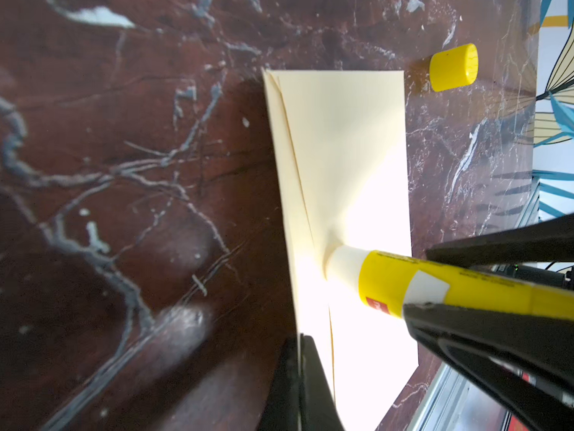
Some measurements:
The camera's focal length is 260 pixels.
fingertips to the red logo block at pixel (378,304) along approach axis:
17 mm
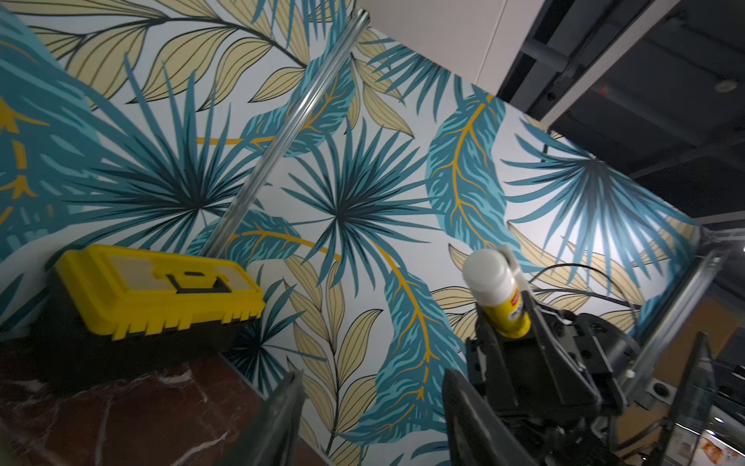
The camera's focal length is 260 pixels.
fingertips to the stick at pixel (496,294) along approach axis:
52 mm
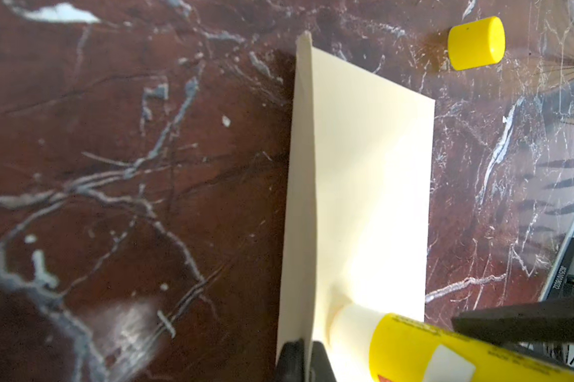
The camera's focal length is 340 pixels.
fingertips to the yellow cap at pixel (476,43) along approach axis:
145 mm
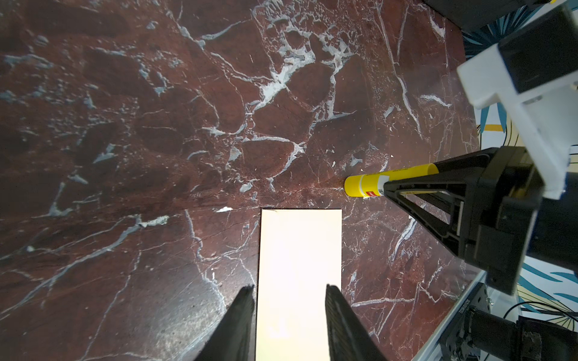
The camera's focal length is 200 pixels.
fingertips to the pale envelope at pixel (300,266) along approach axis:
94 mm
